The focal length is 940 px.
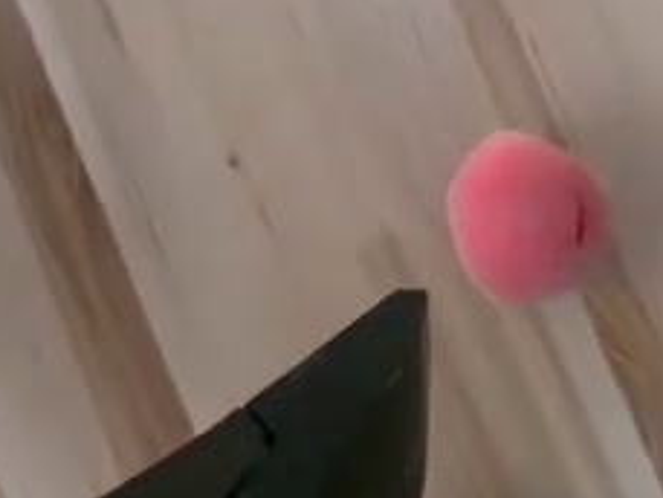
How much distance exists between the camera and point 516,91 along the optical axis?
199 millimetres

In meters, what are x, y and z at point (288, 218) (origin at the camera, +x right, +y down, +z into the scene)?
(-0.009, -0.007, 0.210)

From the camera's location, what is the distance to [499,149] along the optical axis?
0.18 metres

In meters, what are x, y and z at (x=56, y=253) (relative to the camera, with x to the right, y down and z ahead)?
(-0.059, 0.000, 0.220)

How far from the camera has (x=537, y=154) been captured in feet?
0.58

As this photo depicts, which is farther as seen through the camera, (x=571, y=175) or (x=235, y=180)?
(x=235, y=180)

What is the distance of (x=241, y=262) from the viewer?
0.21 meters

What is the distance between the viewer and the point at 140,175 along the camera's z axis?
0.707 ft

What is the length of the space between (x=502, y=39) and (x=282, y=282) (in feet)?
0.23

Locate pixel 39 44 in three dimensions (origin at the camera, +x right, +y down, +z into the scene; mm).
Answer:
(-63, -46, 218)

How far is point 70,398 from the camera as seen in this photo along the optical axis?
0.724 feet

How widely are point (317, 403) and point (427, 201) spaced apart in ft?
0.43

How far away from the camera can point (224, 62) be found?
0.691ft

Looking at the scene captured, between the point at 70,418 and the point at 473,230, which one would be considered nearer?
the point at 473,230

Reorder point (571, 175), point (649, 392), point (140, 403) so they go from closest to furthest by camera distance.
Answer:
point (571, 175) < point (649, 392) < point (140, 403)

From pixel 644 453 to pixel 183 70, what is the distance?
0.13 m

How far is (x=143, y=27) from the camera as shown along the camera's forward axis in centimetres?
21.4

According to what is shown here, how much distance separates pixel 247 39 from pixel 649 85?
89 millimetres

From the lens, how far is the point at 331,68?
0.21 metres

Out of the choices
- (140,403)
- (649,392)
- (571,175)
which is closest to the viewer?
(571,175)

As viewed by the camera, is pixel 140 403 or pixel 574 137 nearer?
pixel 574 137

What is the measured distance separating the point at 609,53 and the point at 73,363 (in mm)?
135

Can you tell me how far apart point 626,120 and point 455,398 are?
7.1cm
